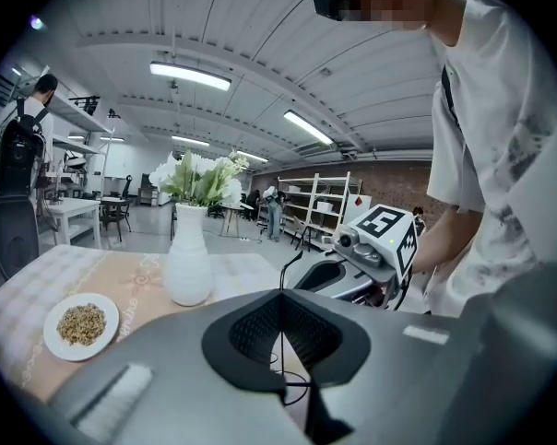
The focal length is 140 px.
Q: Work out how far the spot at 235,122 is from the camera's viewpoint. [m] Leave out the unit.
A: 3.05
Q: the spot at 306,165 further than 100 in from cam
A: Yes
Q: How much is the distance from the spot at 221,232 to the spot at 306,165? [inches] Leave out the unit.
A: 142
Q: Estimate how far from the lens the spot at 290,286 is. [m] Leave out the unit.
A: 0.17
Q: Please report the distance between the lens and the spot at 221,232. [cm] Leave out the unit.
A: 350
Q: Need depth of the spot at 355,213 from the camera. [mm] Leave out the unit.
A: 2719
